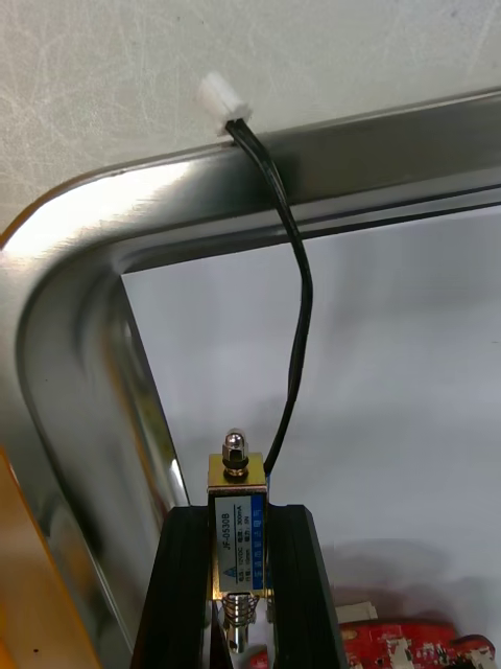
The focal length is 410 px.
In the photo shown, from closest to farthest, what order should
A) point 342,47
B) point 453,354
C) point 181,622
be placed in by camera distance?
point 181,622
point 342,47
point 453,354

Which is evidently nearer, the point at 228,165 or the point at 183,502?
the point at 228,165

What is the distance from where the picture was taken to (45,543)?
9.8 cm

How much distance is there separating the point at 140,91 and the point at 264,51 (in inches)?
1.13

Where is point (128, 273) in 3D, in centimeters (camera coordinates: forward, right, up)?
(10.0, -2.7, 1.2)

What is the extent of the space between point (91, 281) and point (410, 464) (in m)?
0.10

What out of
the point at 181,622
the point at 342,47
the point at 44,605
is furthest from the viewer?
the point at 44,605

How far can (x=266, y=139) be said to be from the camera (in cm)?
6.8

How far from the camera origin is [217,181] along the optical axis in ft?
0.23

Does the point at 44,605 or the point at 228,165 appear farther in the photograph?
the point at 44,605

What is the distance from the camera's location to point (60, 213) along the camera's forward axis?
0.236 ft

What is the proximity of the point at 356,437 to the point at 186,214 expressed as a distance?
82mm

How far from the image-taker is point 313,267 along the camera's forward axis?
0.10 meters

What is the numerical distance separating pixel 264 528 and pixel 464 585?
0.10 m

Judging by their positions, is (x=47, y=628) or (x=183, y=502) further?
(x=47, y=628)

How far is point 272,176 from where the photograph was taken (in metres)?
0.07

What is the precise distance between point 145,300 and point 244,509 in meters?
0.06

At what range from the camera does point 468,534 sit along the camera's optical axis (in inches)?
5.18

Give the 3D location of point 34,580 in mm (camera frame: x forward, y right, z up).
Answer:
(138, -70, -87)

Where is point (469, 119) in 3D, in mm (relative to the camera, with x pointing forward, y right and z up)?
(67, 38, 34)

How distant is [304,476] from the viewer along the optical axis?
0.403 feet

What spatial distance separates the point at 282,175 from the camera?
0.228 ft

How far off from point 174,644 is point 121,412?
5.8 centimetres
